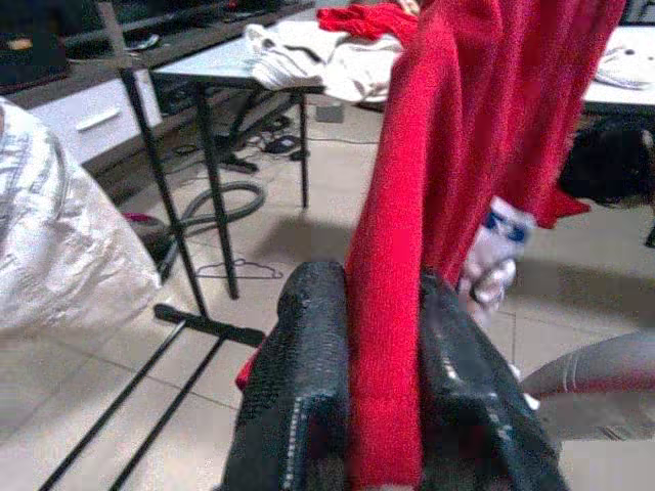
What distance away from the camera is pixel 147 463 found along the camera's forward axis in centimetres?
87.6

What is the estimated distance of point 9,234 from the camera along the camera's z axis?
553mm

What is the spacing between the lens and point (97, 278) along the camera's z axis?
0.662 meters

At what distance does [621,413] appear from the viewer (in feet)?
1.414

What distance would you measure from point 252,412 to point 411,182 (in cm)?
4.6

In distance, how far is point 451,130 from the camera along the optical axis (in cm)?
9.0

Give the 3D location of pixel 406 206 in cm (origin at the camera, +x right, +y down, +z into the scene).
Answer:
(1.3, -0.7, 7.3)

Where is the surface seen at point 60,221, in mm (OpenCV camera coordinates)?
(-390, -32, 595)

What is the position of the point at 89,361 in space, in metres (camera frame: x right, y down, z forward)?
(-0.635, 0.309, 1.082)

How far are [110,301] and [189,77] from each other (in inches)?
18.67

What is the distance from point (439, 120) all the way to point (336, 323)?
0.051m

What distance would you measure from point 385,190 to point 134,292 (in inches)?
29.33

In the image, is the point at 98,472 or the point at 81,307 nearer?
the point at 81,307

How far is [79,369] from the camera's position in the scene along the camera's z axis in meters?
1.064

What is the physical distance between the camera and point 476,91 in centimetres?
9.7

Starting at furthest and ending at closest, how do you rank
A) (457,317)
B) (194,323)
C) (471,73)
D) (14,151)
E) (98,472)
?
(194,323) > (98,472) > (14,151) > (471,73) > (457,317)

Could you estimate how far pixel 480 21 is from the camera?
0.298 ft

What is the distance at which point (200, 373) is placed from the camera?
1040mm

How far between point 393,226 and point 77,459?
1091 mm

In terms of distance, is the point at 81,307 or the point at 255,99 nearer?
the point at 81,307

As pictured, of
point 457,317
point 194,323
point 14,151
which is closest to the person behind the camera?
point 457,317
